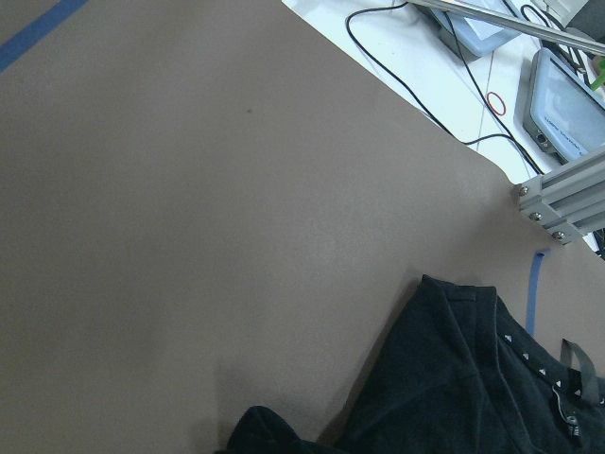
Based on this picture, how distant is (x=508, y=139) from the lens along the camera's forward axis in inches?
25.89

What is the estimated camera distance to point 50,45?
242 millimetres

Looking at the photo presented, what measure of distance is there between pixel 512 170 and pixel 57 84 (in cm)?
58.7

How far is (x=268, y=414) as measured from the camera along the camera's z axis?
0.218 m

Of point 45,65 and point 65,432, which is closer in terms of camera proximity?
point 65,432

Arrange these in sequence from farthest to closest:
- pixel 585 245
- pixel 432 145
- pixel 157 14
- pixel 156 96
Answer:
pixel 585 245 > pixel 432 145 > pixel 157 14 > pixel 156 96

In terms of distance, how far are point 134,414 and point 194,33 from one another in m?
0.236

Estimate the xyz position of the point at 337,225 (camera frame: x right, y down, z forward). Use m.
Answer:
(0.024, -0.003, 0.296)

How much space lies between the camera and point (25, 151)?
0.707 feet

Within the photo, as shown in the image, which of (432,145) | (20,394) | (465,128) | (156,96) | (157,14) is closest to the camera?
(20,394)

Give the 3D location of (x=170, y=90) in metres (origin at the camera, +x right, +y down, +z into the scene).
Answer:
(-0.081, -0.086, 0.270)

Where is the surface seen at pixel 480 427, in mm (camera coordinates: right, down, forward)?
(116, 129, 287)

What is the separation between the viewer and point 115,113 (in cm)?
24.7

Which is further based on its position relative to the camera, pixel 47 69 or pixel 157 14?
pixel 157 14

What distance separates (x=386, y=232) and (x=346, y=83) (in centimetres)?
12.8

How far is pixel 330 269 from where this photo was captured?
28.0cm

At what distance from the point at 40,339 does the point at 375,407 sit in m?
0.173

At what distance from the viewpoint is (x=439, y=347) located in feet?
0.917

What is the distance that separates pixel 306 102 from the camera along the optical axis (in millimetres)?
324

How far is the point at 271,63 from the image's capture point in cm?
32.1

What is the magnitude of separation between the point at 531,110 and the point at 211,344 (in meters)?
0.660

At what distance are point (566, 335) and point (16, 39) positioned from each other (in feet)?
1.476

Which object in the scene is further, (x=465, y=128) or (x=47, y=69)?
(x=465, y=128)
